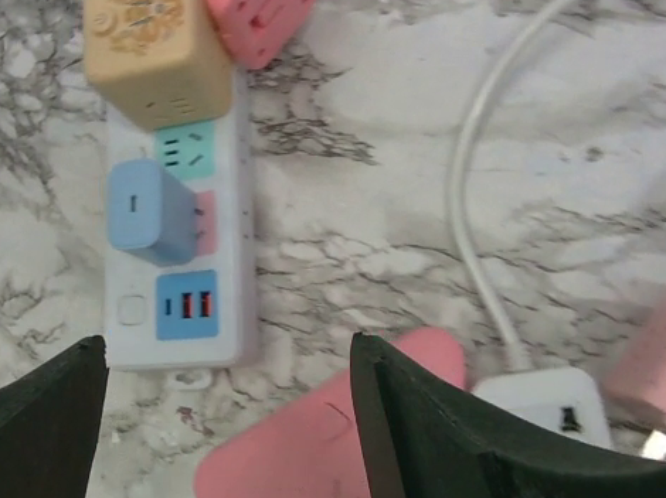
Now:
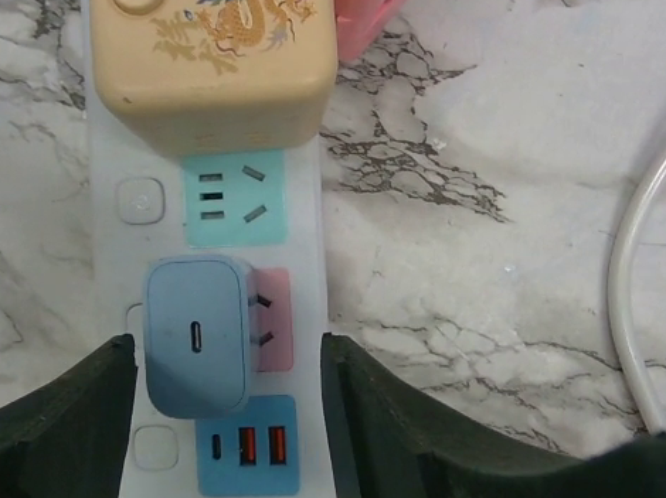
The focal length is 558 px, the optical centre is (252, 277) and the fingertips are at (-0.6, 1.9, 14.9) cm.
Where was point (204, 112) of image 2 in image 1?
[134, 80]
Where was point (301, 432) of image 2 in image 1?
[219, 293]
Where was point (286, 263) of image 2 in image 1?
[213, 188]
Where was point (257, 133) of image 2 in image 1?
[178, 100]
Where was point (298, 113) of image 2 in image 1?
[185, 80]
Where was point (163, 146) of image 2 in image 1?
[135, 117]
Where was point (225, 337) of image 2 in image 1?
[148, 203]
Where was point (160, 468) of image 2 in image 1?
[135, 324]
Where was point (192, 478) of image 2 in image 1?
[153, 328]
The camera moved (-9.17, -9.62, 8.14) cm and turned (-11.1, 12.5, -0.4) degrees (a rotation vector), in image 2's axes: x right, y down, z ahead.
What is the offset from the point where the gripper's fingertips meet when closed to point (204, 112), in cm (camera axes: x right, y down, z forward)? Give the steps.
Same point in image 1: (134, 80)
Lens distortion: small
With the camera's turn undone = (134, 80) rotated by (11.1, -12.5, 0.4) degrees = (-19, -76)
Shift in x = -19 - 204 = -223 px
Pixels from centre = -19 - 252 = -271 px
Depth = (focal length × move right - pixels from centre × move ahead) / shift = (558 × (-9.17) - (-271) × 8.14) / (-223) = (-5116.86 - (-2205.94)) / (-223) = -2910.92 / (-223) = 13.1 cm
Right of the camera = (x - centre x) × depth / focal length = (204 - 252) × 13.1 / 558 = -1.1 cm
Down from the camera = (y - centre y) × depth / focal length = (112 - 277) × 13.1 / 558 = -3.9 cm
From the fingertips = (right, down, depth) - fingertips = (-1.1, -3.9, 13.1) - (-0.6, 1.9, 14.9) = (-0.5, -5.8, -1.8) cm
Between the fingers? no
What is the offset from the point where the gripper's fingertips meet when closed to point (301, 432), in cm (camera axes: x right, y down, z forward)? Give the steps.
Same point in image 1: (219, 293)
Lens distortion: small
With the camera's turn undone = (219, 293) rotated by (11.1, -12.5, 0.4) degrees = (92, 181)
Shift in y = 181 - 432 = -251 px
Pixels from centre = 181 - 277 = -96 px
Depth = (focal length × move down - pixels from centre × move ahead) / shift = (558 × (-9.62) - (-96) × 8.14) / (-251) = (-5367.96 - (-781.44)) / (-251) = -4586.52 / (-251) = 18.3 cm
Right of the camera = (x - centre x) × depth / focal length = (301 - 252) × 18.3 / 558 = 1.6 cm
Down from the camera = (y - centre y) × depth / focal length = (432 - 277) × 18.3 / 558 = 5.1 cm
From the fingertips = (right, down, depth) - fingertips = (1.6, 5.1, 18.3) - (-0.6, 1.9, 14.9) = (2.2, 3.2, 3.4) cm
Between the fingers? no
